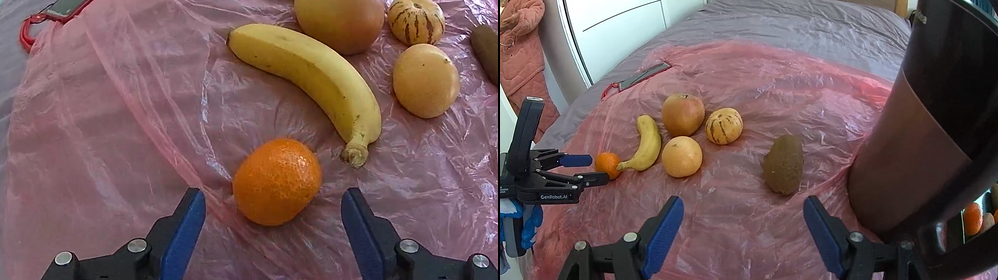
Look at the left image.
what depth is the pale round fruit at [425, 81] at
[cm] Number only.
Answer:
15.0
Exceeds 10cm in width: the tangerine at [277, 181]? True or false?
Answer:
False
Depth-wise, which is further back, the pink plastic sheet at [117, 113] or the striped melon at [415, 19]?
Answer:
striped melon
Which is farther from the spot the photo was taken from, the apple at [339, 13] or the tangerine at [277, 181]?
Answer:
apple
